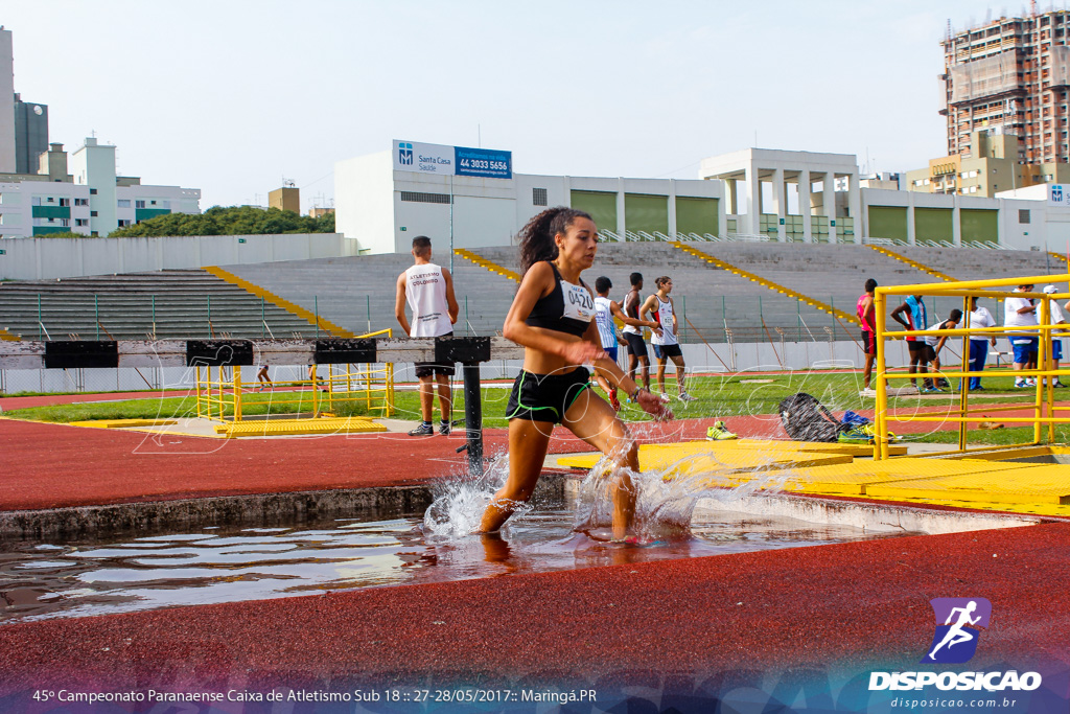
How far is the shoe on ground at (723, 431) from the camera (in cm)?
855.1
